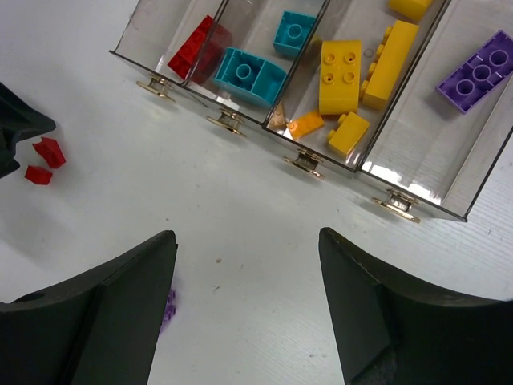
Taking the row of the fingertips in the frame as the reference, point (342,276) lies below it.
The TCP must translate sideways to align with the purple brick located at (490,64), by 0.188 meters to the right.
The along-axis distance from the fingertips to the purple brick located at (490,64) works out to 0.153 meters.
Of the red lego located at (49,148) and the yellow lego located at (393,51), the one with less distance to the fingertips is the yellow lego.
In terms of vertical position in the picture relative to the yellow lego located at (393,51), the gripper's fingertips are further down.
